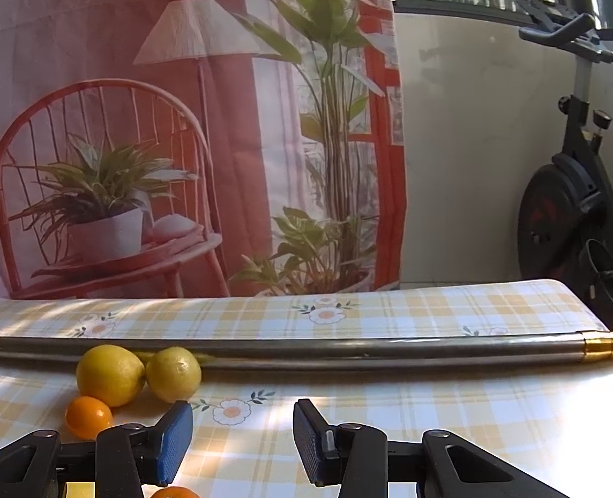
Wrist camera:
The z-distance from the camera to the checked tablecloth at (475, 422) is 26.9 cm.
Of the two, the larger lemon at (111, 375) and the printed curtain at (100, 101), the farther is the printed curtain.
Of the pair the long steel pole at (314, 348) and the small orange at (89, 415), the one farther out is the long steel pole.
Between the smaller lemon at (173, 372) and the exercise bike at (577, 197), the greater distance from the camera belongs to the exercise bike.
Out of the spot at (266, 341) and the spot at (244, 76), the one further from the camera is the spot at (244, 76).
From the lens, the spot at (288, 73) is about 76.1 cm away.
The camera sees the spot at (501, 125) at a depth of 124.1 cm.
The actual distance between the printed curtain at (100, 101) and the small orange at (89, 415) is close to 54.4 cm.
